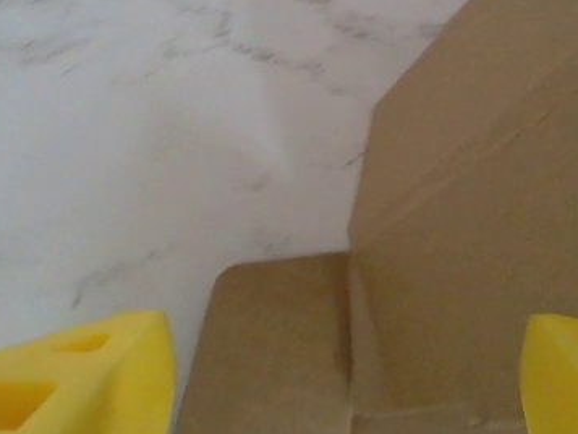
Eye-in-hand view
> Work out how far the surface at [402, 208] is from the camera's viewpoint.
0.166 m
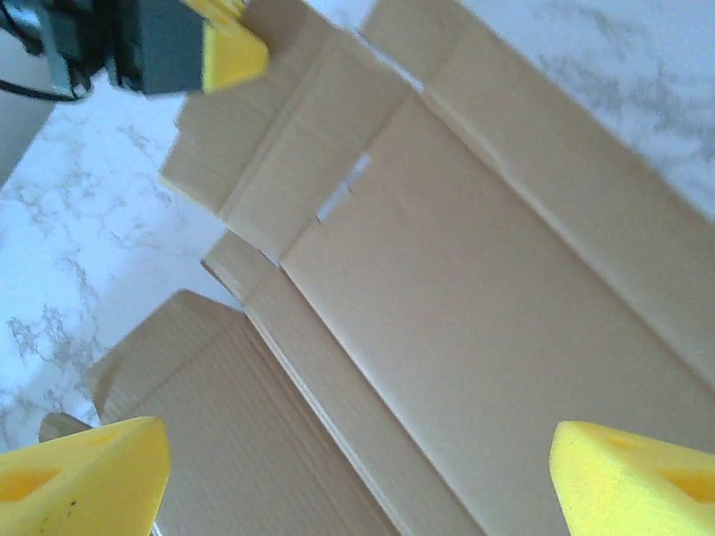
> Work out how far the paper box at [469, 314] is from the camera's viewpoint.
0.263 m
